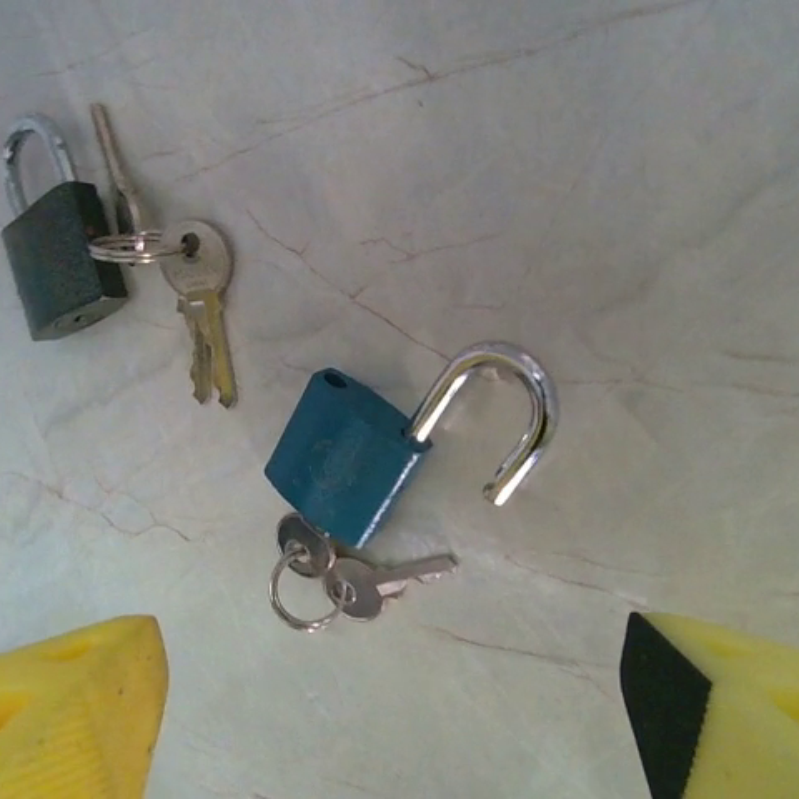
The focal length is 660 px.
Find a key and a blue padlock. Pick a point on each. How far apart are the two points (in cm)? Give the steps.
Key: pixel (200, 273), depth ≈ 13.8 cm
Blue padlock: pixel (348, 453), depth ≈ 11.6 cm
Difference across the image ≈ 4.9 cm
Depth difference = 13.8 − 11.6 = 2.2 cm
Total distance = √(difference across the image² + depth difference²) = √(4.9² + 2.2²) = 5.4 cm
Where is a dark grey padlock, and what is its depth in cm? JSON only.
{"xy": [67, 290], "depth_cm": 14.8}
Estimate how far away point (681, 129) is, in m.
0.09
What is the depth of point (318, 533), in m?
0.13
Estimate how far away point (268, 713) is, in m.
0.15
